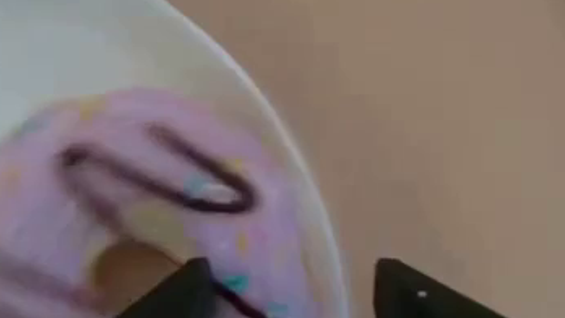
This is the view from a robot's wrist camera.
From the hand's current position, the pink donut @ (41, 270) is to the left.
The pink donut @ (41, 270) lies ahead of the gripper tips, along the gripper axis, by 0.006 m.
